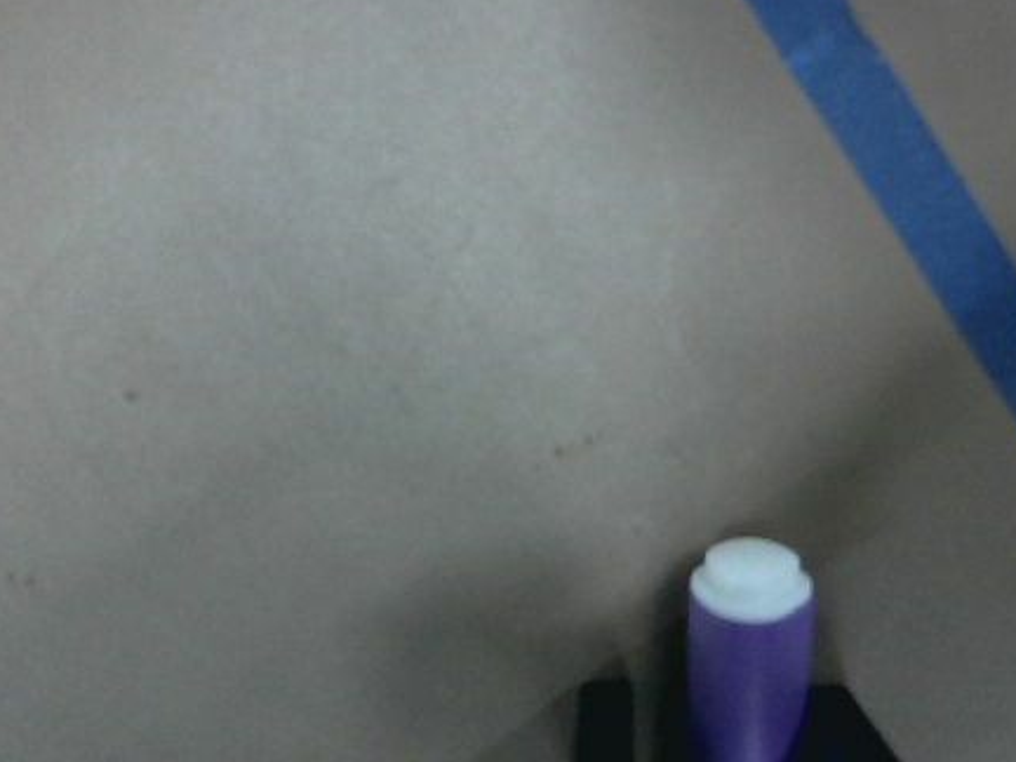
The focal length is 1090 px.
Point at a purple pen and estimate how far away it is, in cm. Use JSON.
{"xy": [749, 591], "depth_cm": 13.8}
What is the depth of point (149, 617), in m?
0.155
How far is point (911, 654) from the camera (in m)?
0.151
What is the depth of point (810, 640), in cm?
14.2
